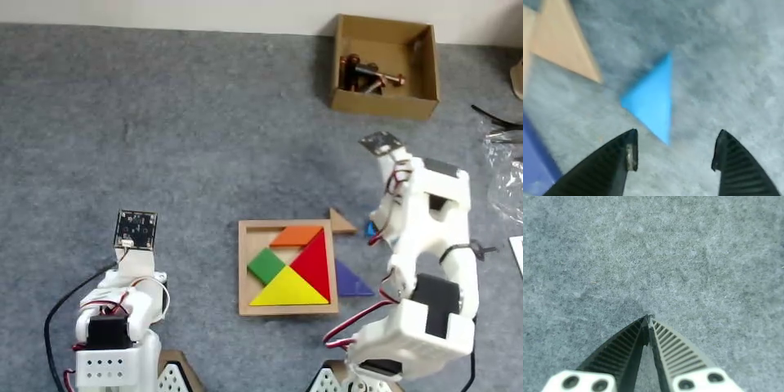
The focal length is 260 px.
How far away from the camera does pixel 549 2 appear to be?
0.11m

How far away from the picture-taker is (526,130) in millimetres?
135

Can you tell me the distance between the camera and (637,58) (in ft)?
0.41

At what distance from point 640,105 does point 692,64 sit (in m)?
0.03

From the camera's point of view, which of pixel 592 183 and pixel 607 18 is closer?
pixel 592 183

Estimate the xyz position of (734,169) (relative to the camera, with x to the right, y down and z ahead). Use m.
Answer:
(0.030, 0.026, 0.095)

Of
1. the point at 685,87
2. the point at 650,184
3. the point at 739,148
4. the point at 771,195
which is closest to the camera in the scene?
the point at 771,195

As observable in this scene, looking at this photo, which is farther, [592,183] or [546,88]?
[546,88]

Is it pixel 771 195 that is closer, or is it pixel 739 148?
pixel 771 195

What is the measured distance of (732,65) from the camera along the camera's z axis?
0.12 meters

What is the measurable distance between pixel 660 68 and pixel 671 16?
0.02 meters

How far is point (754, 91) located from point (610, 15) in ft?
0.26

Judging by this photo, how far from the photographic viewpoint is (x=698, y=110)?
0.444 feet

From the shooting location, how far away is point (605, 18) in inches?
4.59

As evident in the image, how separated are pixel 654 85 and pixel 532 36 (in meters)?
0.06

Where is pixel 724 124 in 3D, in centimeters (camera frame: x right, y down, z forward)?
(3.8, 1.4, 13.8)

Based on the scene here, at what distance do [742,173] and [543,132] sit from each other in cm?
10.6

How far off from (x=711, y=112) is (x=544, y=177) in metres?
0.10

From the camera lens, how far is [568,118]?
5.49 inches

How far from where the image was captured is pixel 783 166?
14.8 centimetres

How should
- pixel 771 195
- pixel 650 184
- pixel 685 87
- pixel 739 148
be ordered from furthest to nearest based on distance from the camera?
pixel 650 184 → pixel 685 87 → pixel 739 148 → pixel 771 195

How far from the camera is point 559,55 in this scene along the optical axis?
115 mm

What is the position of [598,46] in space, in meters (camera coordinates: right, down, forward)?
(-0.026, -0.025, 0.122)
